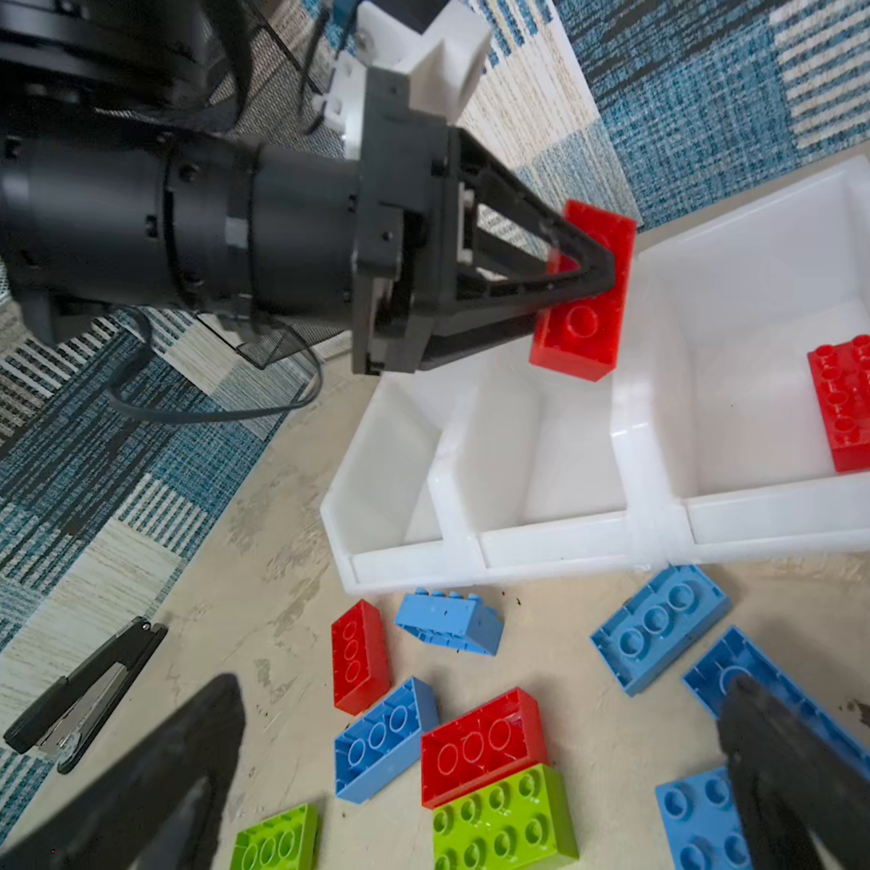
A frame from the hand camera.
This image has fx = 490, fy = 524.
Pushed sideways the long way to the frame's border, which border does the containers at (813,515) hit, right or left?
left
If you push the containers at (813,515) toward the centre of the photo, on which side of it are you, right or left?
right
Measuring x from the photo's centre, increasing to the left, is the light blue lego at (747,651)'s horizontal error positive or negative?
negative
Bucketing x into two bins where bin 0 is the right half, which does the light blue lego at (747,651) fall in, column 1 or column 0?
column 0
